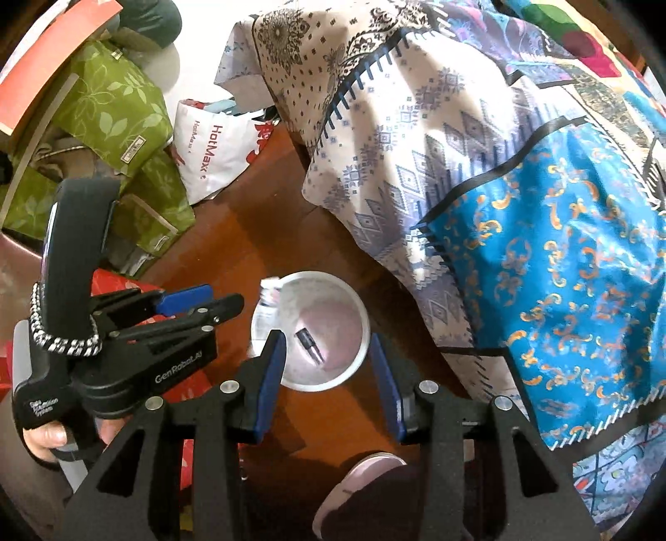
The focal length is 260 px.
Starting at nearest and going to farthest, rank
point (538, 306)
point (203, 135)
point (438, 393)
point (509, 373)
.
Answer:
point (438, 393) → point (538, 306) → point (509, 373) → point (203, 135)

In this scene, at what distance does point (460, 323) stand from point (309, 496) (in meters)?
0.589

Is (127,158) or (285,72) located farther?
(127,158)

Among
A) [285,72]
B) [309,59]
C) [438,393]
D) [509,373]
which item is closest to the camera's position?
[438,393]

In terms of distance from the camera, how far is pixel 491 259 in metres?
0.138

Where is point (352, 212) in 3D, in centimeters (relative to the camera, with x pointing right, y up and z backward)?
(2.4, 5.5, -21.8)

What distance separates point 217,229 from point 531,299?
0.730 metres

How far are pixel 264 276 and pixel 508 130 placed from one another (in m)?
0.580

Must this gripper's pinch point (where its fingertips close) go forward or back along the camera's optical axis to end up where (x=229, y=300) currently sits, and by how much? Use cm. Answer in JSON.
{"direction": "forward", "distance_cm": 5.0}

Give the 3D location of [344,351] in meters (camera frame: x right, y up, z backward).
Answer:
(0.039, -0.155, -0.511)

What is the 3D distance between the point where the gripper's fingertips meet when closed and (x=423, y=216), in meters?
0.121

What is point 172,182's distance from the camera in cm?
60.9

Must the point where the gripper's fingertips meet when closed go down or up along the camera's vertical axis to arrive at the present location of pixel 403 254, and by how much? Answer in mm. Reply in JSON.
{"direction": "up", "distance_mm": 54}

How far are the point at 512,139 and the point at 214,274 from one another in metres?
0.684

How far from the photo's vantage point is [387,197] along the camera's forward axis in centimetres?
18.2

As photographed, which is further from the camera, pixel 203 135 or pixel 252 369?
pixel 203 135

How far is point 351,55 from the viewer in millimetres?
126

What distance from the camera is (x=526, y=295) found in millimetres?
124

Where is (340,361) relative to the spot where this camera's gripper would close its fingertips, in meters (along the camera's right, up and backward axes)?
(0.031, -0.138, -0.377)

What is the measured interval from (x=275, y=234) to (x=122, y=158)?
16.46 inches

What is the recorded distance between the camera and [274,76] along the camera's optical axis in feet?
0.797

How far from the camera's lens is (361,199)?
205 mm

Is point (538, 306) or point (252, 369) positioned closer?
point (252, 369)

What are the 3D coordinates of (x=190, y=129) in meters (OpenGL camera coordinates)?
(-0.367, 0.401, -0.551)

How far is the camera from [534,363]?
12.9cm

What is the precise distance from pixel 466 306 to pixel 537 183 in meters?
0.107

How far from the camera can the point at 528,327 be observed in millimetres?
128
